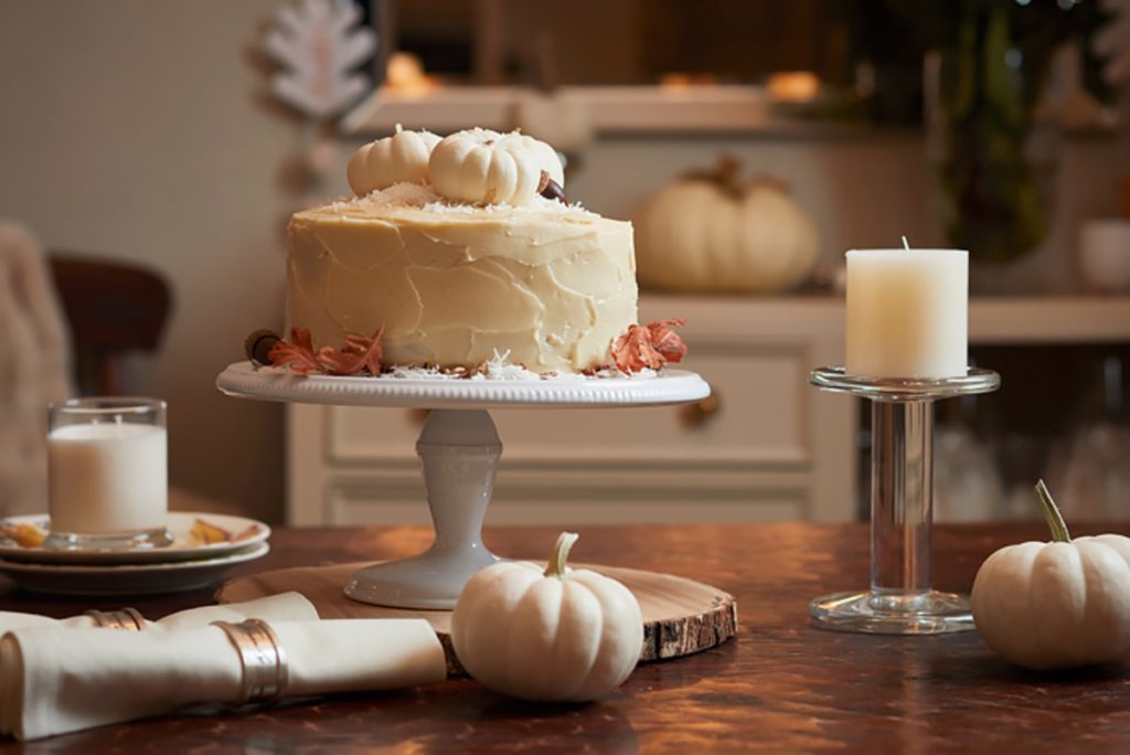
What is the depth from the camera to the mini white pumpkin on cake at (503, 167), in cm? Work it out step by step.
Edge pixels: (427, 167), (564, 167)
Real span across the line of sight ~ 8.2 cm
Span in the image = 564 - 427 = 137 px
Focal length ~ 2960 px
Depth = focal length * real span / span in the image = 2960 * 8.2 / 137 = 177.2 cm
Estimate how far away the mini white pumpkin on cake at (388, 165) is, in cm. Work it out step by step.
Edge pixels: (348, 161), (440, 141)
Real span across the line of sight ~ 5.8 cm
Span in the image = sqrt((440 - 348)**2 + (161 - 141)**2) = 94 px
Depth = focal length * real span / span in the image = 2960 * 5.8 / 94 = 182.6 cm
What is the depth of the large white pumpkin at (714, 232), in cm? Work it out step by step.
Edge pixels: (633, 224), (815, 224)
Real span across the line of sight ~ 20.6 cm
Span in the image = 815 - 633 = 182 px
Depth = focal length * real span / span in the image = 2960 * 20.6 / 182 = 335.0 cm
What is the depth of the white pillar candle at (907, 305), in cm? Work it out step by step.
Edge pixels: (907, 248), (907, 378)
Real span across the line of sight ~ 7.7 cm
Span in the image = 378 - 248 = 130 px
Depth = focal length * real span / span in the image = 2960 * 7.7 / 130 = 175.3 cm
